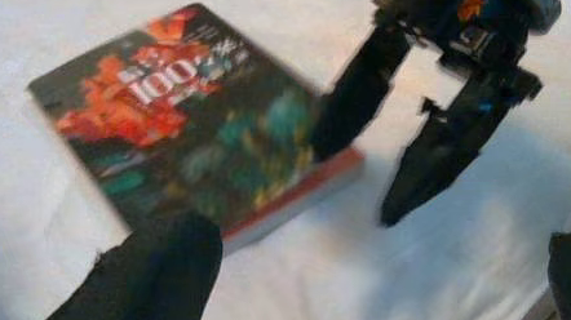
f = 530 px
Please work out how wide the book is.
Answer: Roughly 14.7 cm
